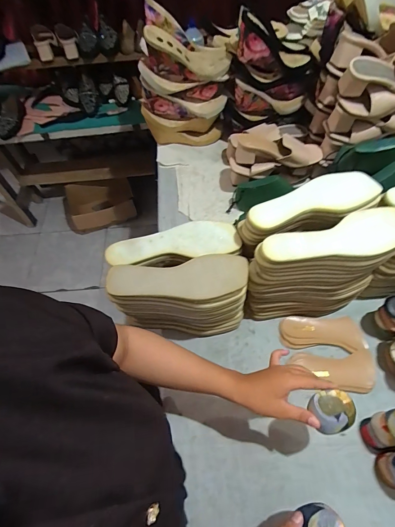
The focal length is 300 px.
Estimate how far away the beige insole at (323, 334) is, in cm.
63.9
